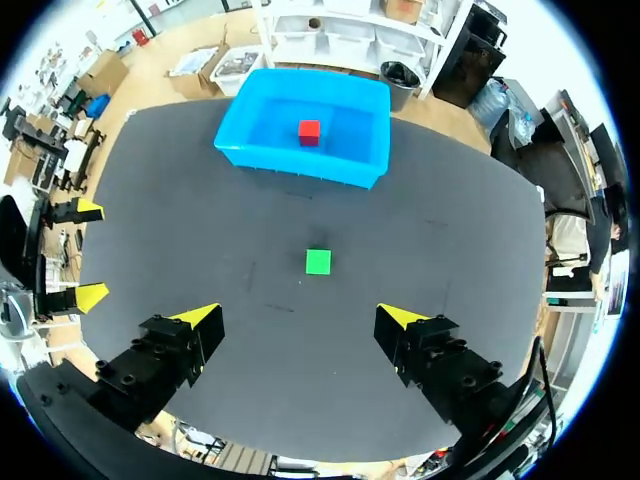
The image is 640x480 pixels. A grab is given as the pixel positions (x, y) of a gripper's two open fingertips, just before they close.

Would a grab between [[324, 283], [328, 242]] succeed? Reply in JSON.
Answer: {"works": true}

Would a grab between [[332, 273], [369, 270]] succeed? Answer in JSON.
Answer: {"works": false, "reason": "finger_hits_object"}

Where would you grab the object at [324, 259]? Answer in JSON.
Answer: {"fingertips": [[299, 261], [337, 263]]}

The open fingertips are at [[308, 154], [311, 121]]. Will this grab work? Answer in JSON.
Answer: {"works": true}

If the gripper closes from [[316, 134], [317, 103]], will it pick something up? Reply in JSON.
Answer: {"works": false, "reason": "finger_hits_object"}

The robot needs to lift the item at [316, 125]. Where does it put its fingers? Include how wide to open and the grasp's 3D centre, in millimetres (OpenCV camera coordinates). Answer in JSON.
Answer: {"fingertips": [[293, 137], [326, 137]], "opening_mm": 50, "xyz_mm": [3, -149, 303]}

